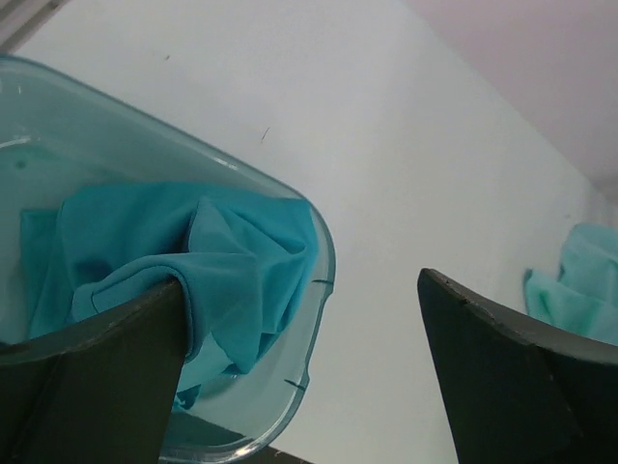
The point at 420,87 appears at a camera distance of 63.4 centimetres.
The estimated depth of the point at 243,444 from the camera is 31.5 centimetres.
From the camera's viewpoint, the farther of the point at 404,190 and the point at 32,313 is the point at 404,190.
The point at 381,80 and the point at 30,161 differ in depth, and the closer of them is the point at 30,161.
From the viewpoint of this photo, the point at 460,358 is 11.0 centimetres away.
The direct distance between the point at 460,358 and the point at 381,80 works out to 56.6 centimetres.
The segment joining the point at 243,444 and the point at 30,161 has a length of 32.4 centimetres.
